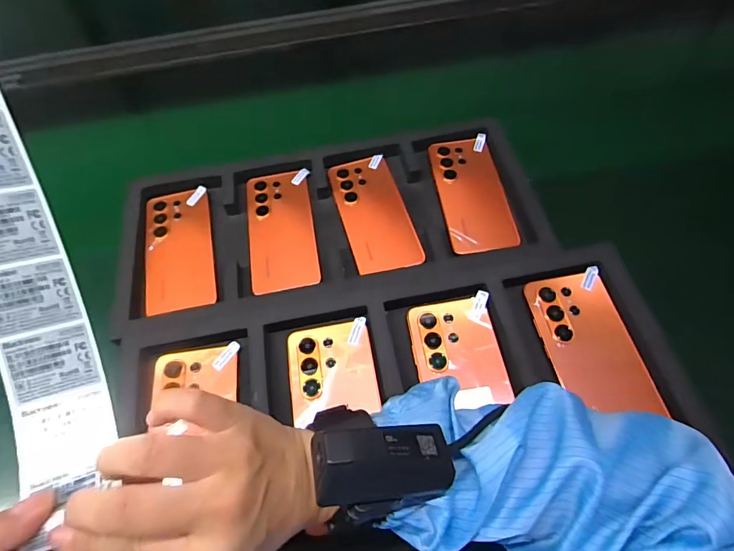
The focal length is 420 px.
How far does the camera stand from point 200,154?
1.05 m

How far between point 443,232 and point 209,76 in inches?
30.91

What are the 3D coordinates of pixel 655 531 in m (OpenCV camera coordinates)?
(0.142, 0.126, 0.209)

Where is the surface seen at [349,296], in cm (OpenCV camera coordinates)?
(-1.7, 2.1, 42.8)

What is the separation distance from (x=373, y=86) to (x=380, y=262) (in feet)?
2.21

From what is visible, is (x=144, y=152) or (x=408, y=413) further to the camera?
(x=144, y=152)

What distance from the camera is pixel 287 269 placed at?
1.578ft

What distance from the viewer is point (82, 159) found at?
2.898 ft

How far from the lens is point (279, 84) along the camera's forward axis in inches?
40.15

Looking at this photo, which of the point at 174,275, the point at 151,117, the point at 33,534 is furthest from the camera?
the point at 151,117

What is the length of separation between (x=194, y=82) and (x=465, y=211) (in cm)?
78.5

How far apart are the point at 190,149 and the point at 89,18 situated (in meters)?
0.51

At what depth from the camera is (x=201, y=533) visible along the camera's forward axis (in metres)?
0.18

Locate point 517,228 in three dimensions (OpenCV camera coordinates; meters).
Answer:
(0.174, -0.054, 0.490)

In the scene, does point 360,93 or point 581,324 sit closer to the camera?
point 581,324

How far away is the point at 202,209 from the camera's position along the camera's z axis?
1.737 ft

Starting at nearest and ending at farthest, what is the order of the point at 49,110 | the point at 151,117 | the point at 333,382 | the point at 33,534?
1. the point at 33,534
2. the point at 333,382
3. the point at 49,110
4. the point at 151,117

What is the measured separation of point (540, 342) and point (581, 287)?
0.07m

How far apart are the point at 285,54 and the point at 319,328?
0.82 m

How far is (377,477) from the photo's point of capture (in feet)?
0.66

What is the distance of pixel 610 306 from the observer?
405 mm

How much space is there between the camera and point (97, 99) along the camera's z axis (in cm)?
88.7

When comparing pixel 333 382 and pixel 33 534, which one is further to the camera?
pixel 333 382
